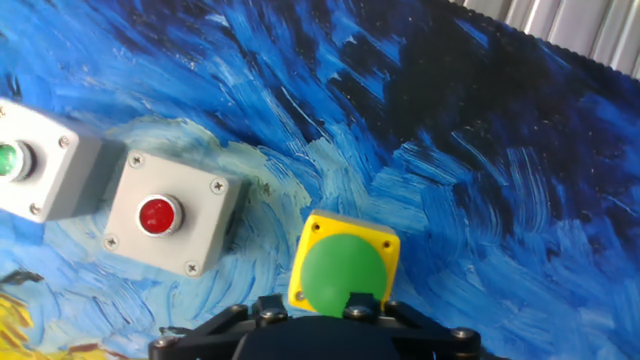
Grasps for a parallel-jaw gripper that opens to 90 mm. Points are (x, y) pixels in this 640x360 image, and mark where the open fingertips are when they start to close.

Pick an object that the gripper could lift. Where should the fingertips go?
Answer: [[160, 271], [199, 156]]

